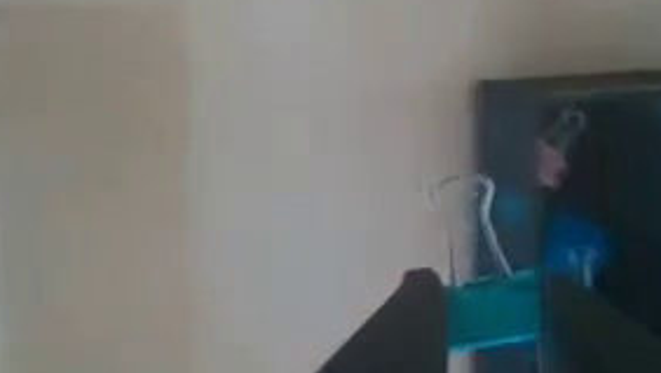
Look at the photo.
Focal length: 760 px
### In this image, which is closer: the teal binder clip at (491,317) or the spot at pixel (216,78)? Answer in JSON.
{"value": "teal binder clip at (491,317)"}

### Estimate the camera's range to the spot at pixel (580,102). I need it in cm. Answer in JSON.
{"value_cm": 21.4}

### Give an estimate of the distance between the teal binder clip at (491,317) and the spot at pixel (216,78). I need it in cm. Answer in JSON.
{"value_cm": 12.2}

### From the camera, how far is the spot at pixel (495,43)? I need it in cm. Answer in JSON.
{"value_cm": 21.8}

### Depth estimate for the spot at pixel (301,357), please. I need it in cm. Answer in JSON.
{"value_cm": 22.3}

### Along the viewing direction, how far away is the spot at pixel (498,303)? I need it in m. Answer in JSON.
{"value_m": 0.098}

